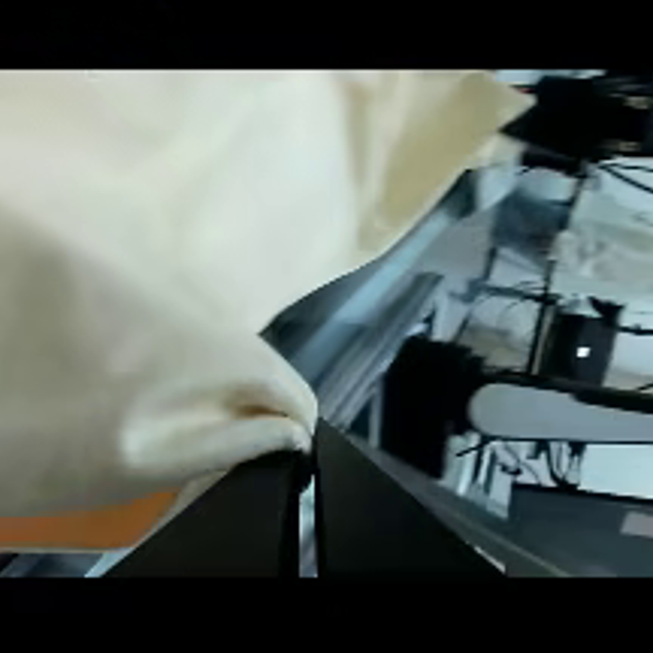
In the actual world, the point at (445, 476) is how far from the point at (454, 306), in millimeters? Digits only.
379
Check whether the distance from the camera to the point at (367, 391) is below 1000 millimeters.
Yep
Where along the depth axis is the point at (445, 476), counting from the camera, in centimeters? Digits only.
75.7
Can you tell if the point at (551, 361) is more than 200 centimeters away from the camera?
Yep
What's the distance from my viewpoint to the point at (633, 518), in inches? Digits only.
59.6
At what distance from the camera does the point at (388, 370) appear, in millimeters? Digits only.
725
